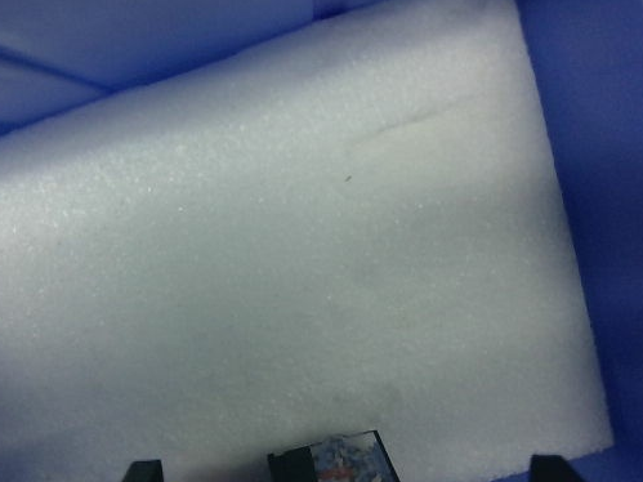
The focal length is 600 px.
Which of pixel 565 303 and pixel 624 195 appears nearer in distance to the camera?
pixel 624 195

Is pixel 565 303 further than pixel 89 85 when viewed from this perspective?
Yes

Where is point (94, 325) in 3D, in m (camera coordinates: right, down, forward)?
(-0.078, 0.029, 0.202)

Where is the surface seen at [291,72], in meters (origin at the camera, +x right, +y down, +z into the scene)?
(-0.010, -0.054, 0.193)

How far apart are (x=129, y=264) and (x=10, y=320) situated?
0.152ft

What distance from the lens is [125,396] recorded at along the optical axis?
0.206 m

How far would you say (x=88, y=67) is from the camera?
159mm

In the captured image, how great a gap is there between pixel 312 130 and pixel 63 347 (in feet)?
0.371

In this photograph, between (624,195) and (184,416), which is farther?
(184,416)

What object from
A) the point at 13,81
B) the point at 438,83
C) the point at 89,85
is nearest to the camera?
the point at 13,81

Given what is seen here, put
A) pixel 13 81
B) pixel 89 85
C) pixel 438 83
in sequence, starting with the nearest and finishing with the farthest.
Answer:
pixel 13 81 < pixel 89 85 < pixel 438 83

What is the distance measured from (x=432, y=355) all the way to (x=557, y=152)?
0.079 meters

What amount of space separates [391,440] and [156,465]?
0.099 m

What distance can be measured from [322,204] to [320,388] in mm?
65

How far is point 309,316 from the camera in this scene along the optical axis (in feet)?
0.670

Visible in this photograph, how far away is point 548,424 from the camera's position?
0.212 meters

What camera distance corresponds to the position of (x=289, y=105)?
194 millimetres

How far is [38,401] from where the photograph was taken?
0.206 m

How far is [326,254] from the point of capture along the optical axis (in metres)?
0.201

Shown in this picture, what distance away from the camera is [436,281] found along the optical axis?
0.669ft

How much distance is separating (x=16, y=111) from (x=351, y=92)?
0.102 meters

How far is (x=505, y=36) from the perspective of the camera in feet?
0.636

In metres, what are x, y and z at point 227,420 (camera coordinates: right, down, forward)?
(-0.033, 0.064, 0.209)
